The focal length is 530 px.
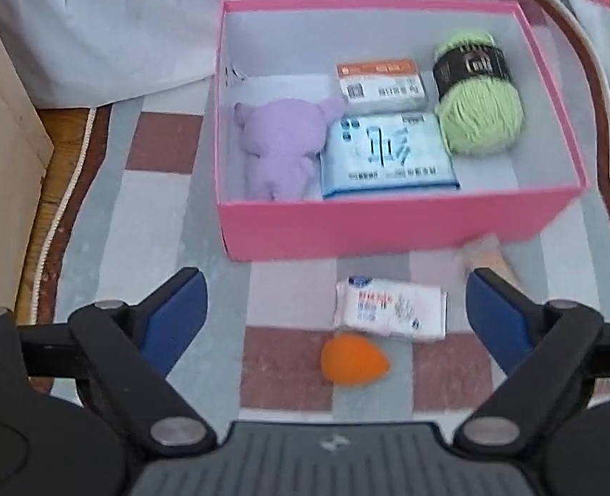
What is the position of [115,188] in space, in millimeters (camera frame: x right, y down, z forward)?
(-174, -50, 467)

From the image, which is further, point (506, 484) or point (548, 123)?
point (548, 123)

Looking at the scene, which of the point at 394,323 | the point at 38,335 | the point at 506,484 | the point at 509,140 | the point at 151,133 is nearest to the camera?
the point at 506,484

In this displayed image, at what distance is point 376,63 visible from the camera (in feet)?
1.620

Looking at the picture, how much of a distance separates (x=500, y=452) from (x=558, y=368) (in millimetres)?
24

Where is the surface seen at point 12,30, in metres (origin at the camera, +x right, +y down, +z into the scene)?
(-0.273, -0.186, 0.407)

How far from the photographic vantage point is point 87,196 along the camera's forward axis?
0.462 metres

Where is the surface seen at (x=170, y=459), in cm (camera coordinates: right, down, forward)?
(-1.7, 2.7, 6.1)

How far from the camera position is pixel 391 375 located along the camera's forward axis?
1.364ft

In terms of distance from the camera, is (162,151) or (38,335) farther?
(162,151)

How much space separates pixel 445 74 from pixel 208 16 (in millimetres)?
234

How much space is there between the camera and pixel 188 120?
0.503 meters

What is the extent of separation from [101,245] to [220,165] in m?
0.147

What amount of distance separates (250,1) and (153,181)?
18.4 centimetres

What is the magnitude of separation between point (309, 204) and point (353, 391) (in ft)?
0.510

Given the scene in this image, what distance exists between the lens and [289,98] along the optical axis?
469 millimetres

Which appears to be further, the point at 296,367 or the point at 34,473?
the point at 296,367

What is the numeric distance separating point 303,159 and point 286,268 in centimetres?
9.4

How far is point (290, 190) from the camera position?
0.443 metres

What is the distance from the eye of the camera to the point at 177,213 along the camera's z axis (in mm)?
462

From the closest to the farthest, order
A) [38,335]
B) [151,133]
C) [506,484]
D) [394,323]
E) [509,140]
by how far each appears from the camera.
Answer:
[506,484]
[38,335]
[394,323]
[509,140]
[151,133]

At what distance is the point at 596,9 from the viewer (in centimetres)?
42.3

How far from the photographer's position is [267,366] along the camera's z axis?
413mm
